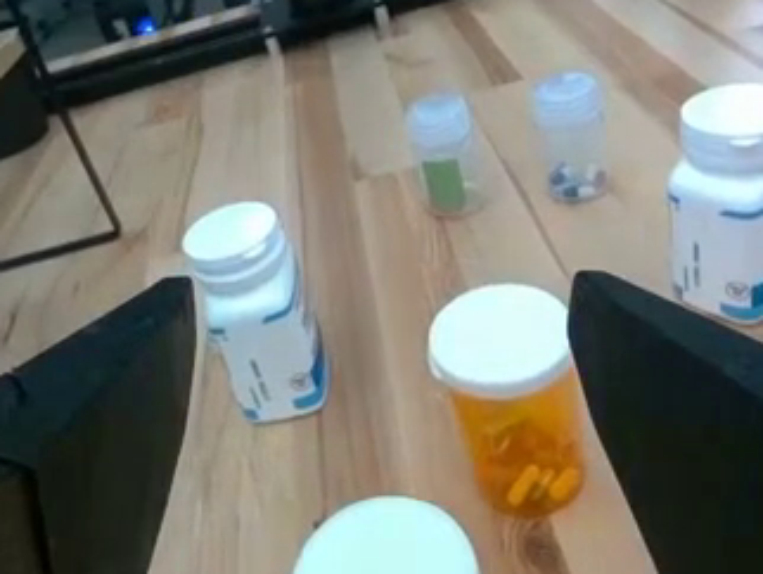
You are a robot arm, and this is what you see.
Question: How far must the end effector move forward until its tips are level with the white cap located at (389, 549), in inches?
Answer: Estimated 1.8 in.

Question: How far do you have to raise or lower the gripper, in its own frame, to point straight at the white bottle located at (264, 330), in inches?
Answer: It's 4.0 in down in the gripper's frame.

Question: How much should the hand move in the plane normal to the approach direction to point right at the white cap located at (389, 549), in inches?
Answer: Go 0.3 in right and 3.6 in down.

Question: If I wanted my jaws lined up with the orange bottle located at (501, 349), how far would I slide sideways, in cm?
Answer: That's 4.6 cm right.

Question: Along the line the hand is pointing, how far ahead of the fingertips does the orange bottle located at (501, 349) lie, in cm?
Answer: About 10.1 cm, forward only.

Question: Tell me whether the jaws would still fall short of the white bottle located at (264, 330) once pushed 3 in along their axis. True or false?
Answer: true

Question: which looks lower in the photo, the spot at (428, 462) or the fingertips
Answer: In the photo, the spot at (428, 462) appears lower than the fingertips.

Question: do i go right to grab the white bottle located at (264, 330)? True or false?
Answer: false

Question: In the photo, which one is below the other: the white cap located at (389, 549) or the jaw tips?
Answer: The white cap located at (389, 549) appears below the jaw tips in the photo.

